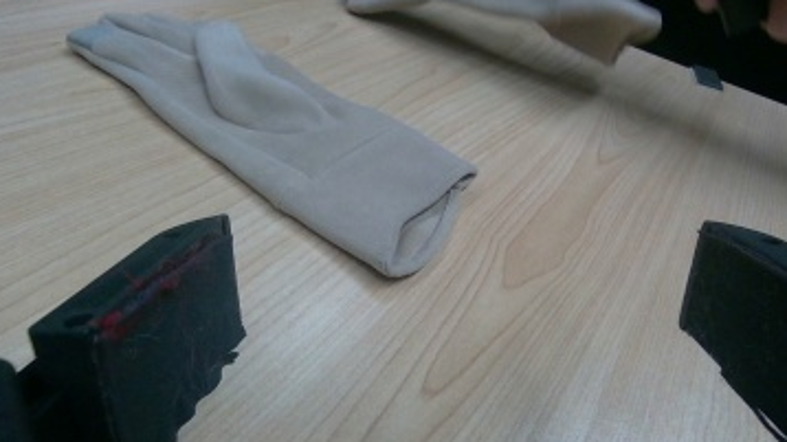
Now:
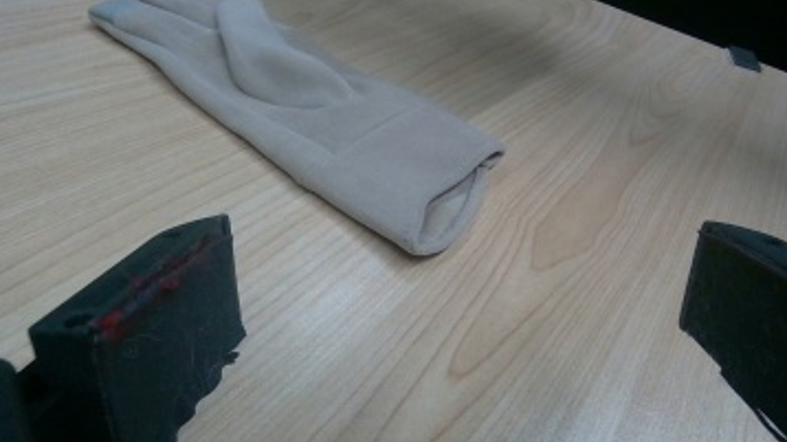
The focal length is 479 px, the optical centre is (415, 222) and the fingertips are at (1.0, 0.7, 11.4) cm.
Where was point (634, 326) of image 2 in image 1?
[600, 341]
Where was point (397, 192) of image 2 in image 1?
[372, 214]
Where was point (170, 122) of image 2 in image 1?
[148, 147]
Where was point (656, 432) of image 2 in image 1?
out of view
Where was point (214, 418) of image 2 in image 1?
out of view
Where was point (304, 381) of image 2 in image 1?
[282, 402]
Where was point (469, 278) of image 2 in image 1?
[442, 297]
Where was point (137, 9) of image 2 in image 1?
[115, 36]
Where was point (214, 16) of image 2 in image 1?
[192, 42]
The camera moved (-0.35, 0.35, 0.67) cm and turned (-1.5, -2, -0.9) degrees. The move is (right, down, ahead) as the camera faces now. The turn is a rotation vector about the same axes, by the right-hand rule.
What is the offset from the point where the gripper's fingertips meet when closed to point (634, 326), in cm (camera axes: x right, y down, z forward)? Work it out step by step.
Match in image 1: (600, 341)
Lens distortion: small
Corrected for the turn = (600, 341) rotated by (1.5, 2, 0.9) degrees = (616, 332)
Shift in x = 616 - 634 = -18 px
Pixels from centre = 616 - 415 = 201 px
Depth = (focal length · move right - pixels from centre · move ahead) / shift = (479 · (-0.35) - 201 · 0.67) / (-18) = (-167.65 - 134.67) / (-18) = -302.32 / (-18) = 16.8 cm
Right of the camera = (x - centre x) · depth / focal length = (634 - 415) · 16.8 / 479 = 7.7 cm
Down from the camera = (y - centre y) · depth / focal length = (326 - 222) · 16.8 / 479 = 3.6 cm
Offset = (right, down, depth) - fingertips = (7.7, 3.6, 16.8) - (1.0, 0.7, 11.4) = (6.7, 2.9, 5.4) cm
Would closing now pinch that exact spot? no
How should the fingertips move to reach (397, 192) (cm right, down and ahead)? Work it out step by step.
Match in image 1: (372, 214)
Lens distortion: small
Corrected for the turn = (372, 214) rotated by (1.5, 2, 0.9) degrees = (389, 201)
Shift in y = 201 - 192 = 9 px, too small to triangulate
Estimated depth ≈ 20.2 cm
Right of the camera = (x - centre x) · depth / focal length = (397 - 415) · 20.2 / 479 = -0.8 cm
Down from the camera = (y - centre y) · depth / focal length = (192 - 222) · 20.2 / 479 = -1.3 cm
Offset = (right, down, depth) - fingertips = (-0.8, -1.3, 20.2) - (1.0, 0.7, 11.4) = (-1.8, -2.0, 8.8) cm
Would closing now pinch that exact spot? no
